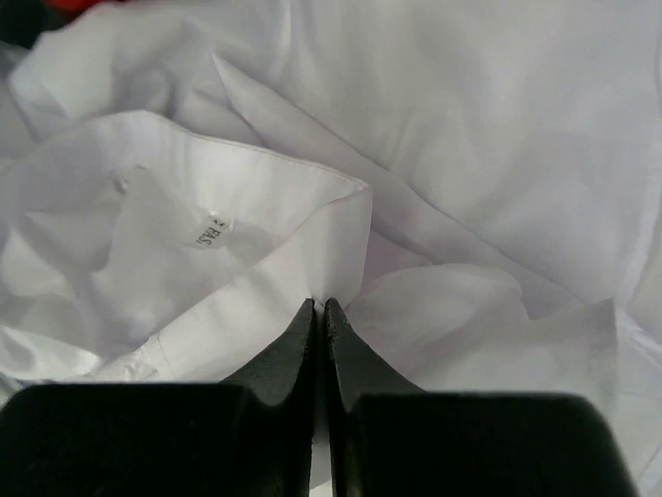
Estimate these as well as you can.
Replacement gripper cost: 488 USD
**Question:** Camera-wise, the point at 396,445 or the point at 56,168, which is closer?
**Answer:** The point at 396,445.

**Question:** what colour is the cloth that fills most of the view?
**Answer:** White

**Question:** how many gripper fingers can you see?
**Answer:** Two

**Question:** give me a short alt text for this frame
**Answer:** Gripper pinching crumpled fabric

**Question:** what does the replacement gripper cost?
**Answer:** The replacement gripper costs 488 USD.

